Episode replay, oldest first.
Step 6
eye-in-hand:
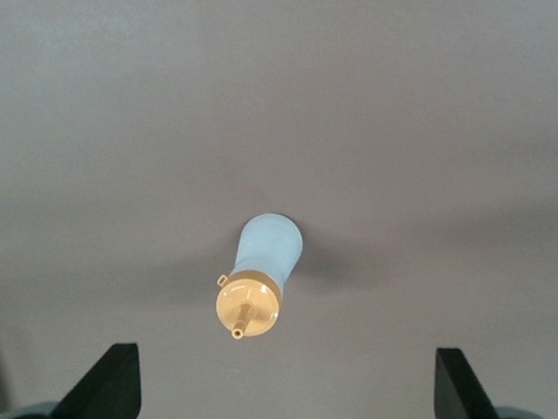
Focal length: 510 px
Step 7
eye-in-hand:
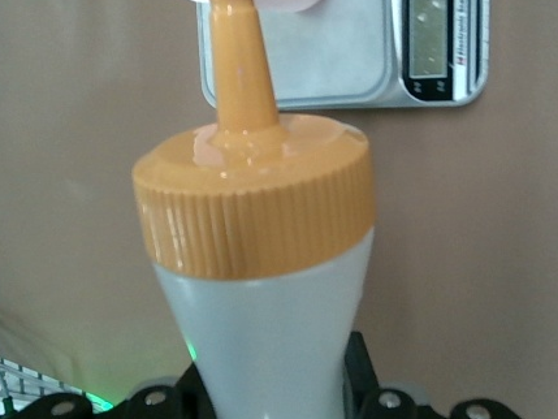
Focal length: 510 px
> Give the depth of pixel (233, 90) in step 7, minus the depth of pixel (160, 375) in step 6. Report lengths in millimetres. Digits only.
-545
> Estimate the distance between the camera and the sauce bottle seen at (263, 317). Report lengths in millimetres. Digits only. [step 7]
107
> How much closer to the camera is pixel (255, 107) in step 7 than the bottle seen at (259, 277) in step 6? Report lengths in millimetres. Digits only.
328
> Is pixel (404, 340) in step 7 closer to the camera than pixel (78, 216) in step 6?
yes
